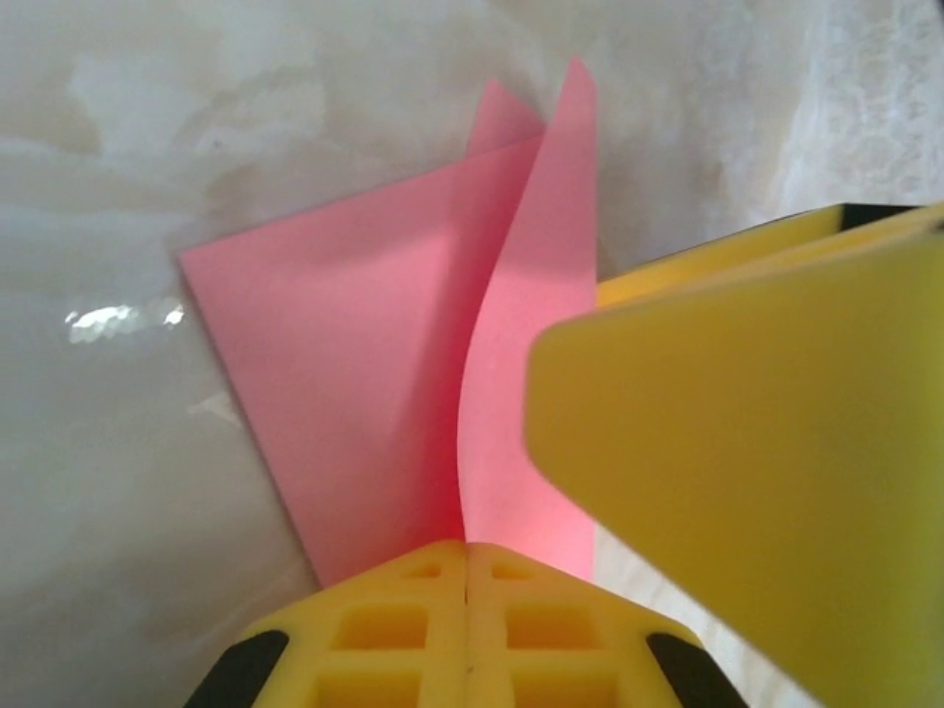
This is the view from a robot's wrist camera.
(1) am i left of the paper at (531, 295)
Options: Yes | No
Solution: Yes
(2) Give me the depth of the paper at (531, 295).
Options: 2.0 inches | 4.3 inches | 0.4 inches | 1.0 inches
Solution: 4.3 inches
